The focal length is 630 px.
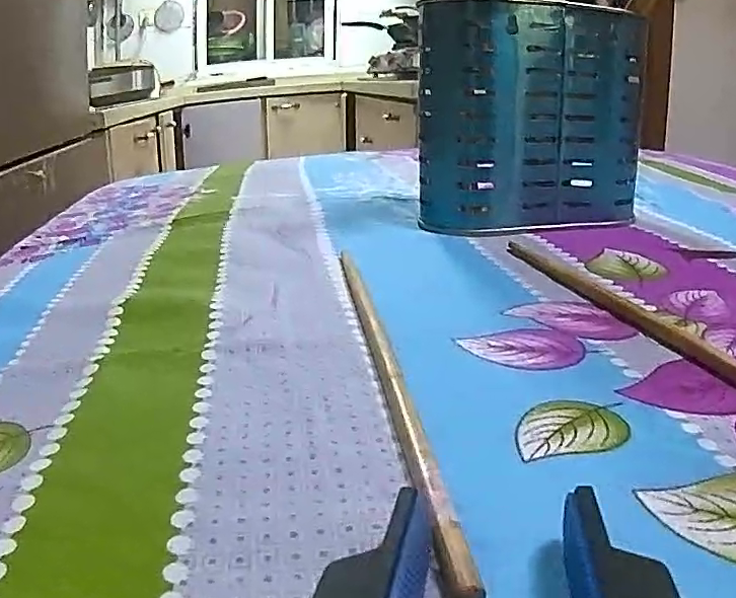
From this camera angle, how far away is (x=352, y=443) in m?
0.161

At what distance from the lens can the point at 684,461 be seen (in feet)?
0.457

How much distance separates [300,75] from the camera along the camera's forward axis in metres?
3.190

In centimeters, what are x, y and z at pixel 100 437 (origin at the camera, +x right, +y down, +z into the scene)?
(-8.2, 3.8, 17.2)

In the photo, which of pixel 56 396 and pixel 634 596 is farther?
pixel 56 396

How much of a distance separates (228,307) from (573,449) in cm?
16.4

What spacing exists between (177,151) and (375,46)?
119.1 centimetres

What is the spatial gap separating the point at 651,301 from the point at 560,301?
4.1 centimetres

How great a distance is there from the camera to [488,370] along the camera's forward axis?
0.195m

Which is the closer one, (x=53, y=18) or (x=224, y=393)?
(x=224, y=393)

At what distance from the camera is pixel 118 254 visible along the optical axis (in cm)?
36.7

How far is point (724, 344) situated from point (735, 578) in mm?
125

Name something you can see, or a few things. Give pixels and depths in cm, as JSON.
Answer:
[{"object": "table", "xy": [111, 343], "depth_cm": 23.8}, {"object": "blue slotted utensil holder", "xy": [528, 115], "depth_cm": 33.7}]

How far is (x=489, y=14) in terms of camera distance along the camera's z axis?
0.314m

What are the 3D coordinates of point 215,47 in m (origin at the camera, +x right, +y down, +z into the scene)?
(-0.899, -1.402, 3.227)

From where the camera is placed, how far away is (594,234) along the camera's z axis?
349 mm

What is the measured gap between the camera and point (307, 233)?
14.52 inches

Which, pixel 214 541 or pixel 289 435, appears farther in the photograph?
pixel 289 435
